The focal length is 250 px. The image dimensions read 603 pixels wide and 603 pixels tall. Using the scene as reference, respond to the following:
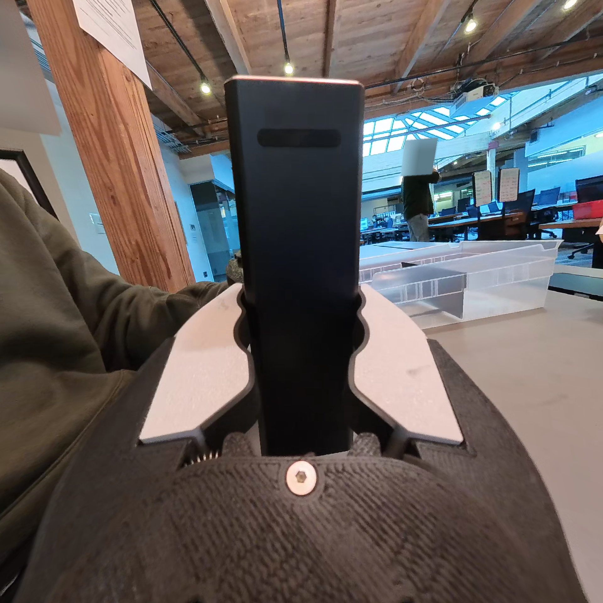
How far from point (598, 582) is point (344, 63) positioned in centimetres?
552.9

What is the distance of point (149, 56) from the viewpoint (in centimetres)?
323.3

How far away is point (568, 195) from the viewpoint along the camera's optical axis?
4588 mm

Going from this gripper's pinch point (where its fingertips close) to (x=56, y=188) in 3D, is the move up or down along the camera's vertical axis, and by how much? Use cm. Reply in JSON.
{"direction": "up", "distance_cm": 112.2}

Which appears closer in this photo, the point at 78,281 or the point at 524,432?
the point at 524,432

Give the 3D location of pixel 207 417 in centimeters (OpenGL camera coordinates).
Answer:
(-2.4, -3.0, -6.4)

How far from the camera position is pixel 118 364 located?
33.9cm

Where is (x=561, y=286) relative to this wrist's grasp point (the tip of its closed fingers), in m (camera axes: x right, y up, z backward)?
(0.485, 0.019, -0.329)

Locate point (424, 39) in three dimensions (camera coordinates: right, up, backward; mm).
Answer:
(1640, 3505, -3384)

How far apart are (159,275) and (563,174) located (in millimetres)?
7303

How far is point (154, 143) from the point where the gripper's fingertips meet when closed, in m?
1.03

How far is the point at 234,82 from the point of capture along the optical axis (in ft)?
0.26

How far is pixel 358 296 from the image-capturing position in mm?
116

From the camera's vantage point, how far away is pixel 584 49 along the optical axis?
429.1 centimetres

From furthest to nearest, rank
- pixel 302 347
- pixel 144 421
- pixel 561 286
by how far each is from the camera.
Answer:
pixel 561 286
pixel 302 347
pixel 144 421

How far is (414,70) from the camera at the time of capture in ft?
14.60

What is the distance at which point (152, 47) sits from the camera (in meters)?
3.13

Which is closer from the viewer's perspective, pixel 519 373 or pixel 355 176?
pixel 355 176

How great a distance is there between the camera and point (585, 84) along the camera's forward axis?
472.5cm

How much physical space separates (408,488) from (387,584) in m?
0.01

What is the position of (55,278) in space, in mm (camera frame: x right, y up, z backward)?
(-265, 25, -272)

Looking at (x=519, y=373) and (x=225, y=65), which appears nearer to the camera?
(x=519, y=373)

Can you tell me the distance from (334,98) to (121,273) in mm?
984

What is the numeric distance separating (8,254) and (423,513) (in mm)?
371

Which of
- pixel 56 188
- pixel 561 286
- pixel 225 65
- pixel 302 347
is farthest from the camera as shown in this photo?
pixel 225 65

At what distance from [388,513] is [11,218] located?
0.39 m

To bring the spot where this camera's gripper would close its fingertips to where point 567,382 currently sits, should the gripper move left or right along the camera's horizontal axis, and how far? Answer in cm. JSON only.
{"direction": "right", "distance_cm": 24.2}
